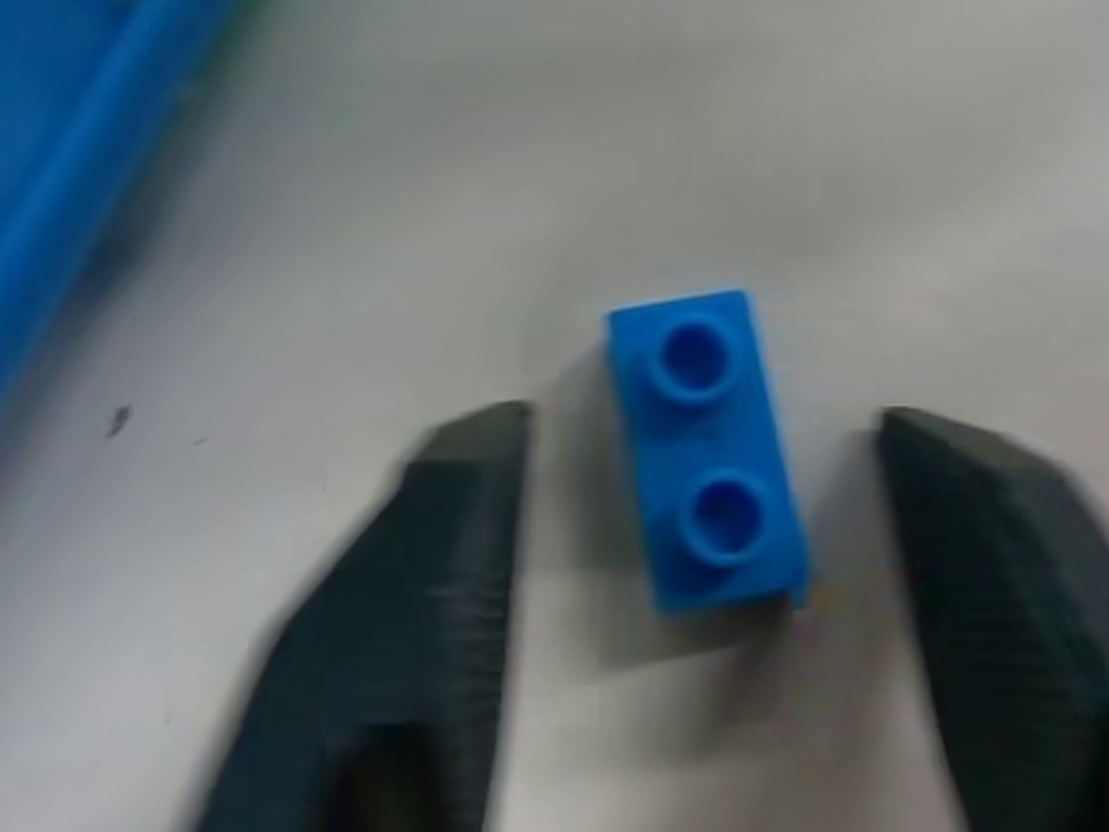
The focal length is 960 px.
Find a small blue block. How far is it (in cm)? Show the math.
Location: (704, 451)
Edge pixels: (677, 299), (736, 605)
Size in pixels = √((736 - 677)² + (605 - 299)²) = 312 px
Real size ≈ 3.2 cm
Depth = focal length × real size / size in pixels = 960 × 3.2 / 312 = 9.8 cm
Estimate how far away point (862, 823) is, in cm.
9.4
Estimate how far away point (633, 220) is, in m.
0.11
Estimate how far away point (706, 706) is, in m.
0.10
